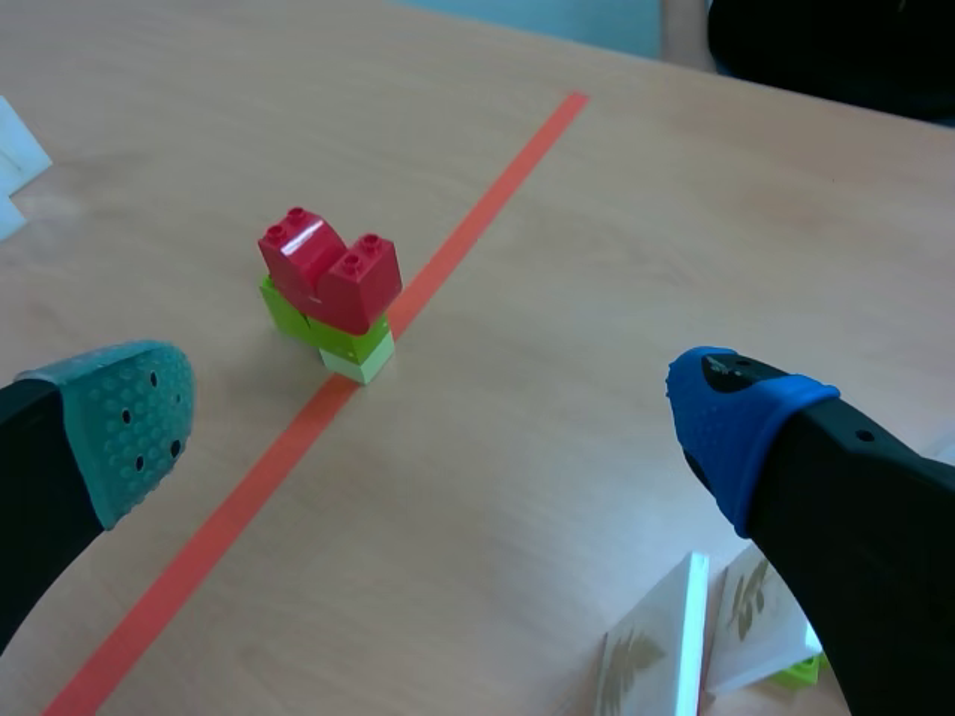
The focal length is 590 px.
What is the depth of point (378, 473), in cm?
32.6
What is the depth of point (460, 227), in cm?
44.4
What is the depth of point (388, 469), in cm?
32.8
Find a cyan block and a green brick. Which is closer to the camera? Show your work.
Cyan block: pixel (24, 157), depth ≈ 47.1 cm
Green brick: pixel (290, 321), depth ≈ 34.4 cm
Compare the depths: 34.4 < 47.1
Closer to the camera: green brick
